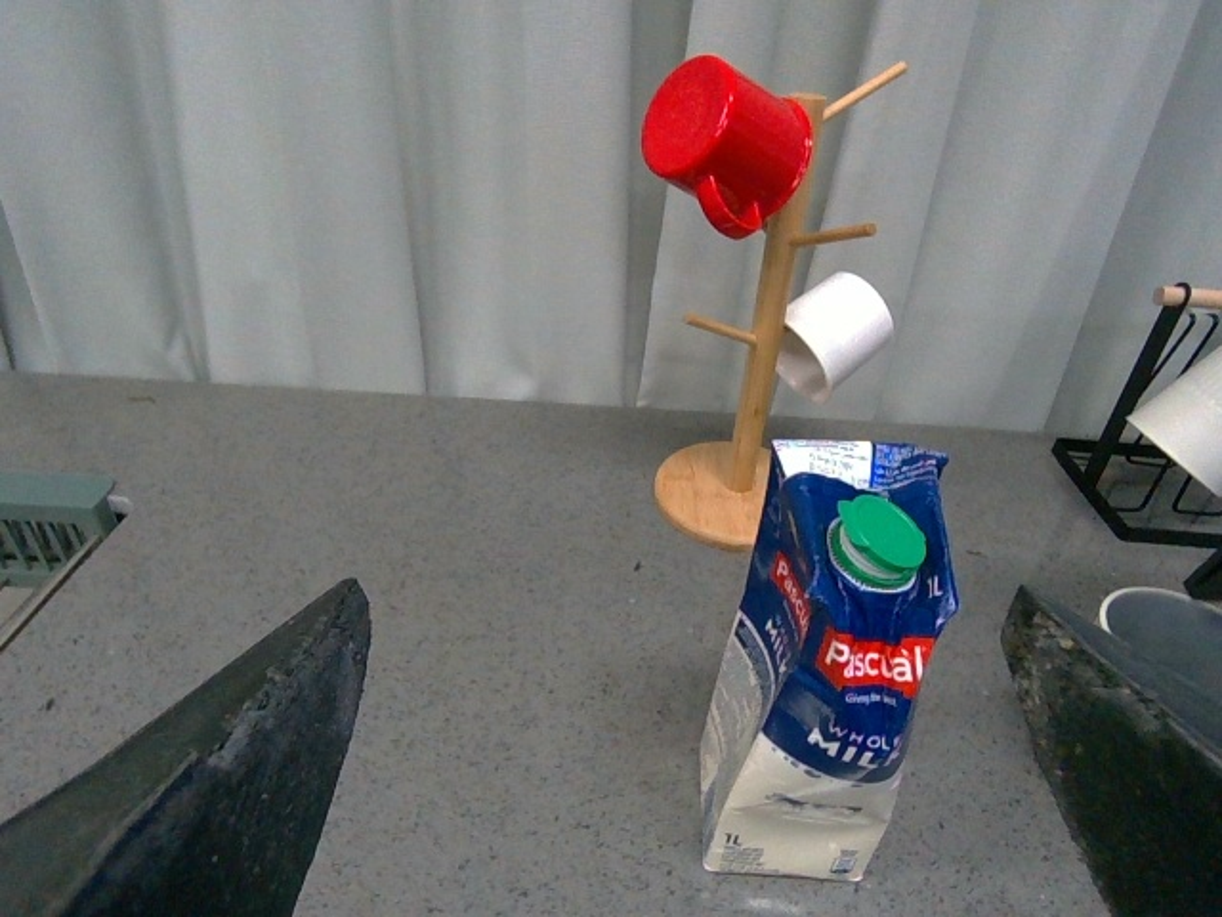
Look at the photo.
Please work out how wide the cup at (728,142) is. Measure in inches. Tell me briefly.
Somewhere near 3.6 inches.

distance camera the cup at (728,142)
Measure in inches. Tell me briefly.
15.2 inches from the camera.

